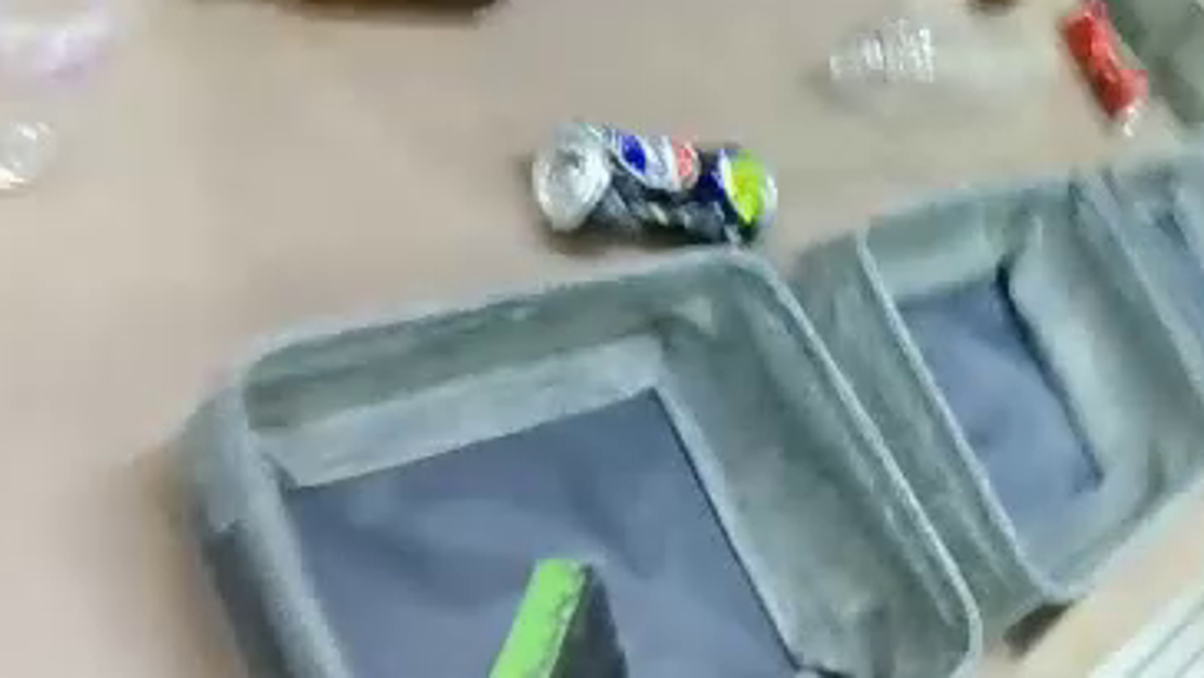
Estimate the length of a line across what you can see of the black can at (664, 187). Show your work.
Real size ≈ 13.5 cm
Endpoints: (529, 176), (776, 197)
Apparent size = √((776 − 529)² + (197 − 176)²) = 248 px
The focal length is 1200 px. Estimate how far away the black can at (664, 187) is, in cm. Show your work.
Depth = focal length × real size ÷ apparent size = 1200 × 13.5 ÷ 248 = 65.3 cm
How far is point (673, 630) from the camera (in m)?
0.514
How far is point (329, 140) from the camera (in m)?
0.565
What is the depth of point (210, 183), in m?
0.511
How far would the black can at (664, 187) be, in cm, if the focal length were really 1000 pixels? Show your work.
Depth = focal length × real size ÷ apparent size = 1000 × 13.5 ÷ 248 = 54.4 cm
